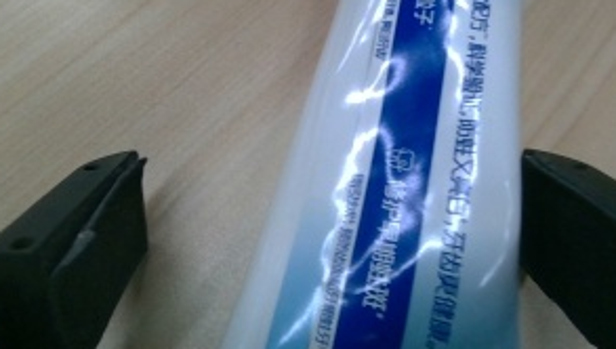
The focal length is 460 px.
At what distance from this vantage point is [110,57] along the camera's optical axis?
0.121 metres

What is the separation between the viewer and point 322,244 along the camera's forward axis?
8.5cm

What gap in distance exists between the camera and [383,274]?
0.082 m

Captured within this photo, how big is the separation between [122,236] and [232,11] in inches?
3.04

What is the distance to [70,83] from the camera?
0.387 feet

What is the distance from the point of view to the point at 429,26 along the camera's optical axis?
3.74 inches

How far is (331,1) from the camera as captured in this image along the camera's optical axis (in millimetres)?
133

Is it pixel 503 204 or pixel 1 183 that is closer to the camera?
pixel 503 204

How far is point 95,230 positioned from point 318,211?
0.039 m

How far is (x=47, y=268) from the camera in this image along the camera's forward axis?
6.0 cm

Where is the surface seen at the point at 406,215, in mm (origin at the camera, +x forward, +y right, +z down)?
(85, 18, 7)

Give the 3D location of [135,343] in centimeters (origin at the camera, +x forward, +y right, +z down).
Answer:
(9.8, -3.7, 3.6)

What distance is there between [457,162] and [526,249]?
0.072 ft

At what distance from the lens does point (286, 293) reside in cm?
8.4

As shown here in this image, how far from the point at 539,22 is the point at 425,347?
0.103 metres

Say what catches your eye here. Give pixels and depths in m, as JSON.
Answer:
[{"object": "tube", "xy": [396, 177], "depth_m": 0.087}]

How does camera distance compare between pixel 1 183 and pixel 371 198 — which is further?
pixel 1 183

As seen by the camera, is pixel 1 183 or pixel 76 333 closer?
pixel 76 333
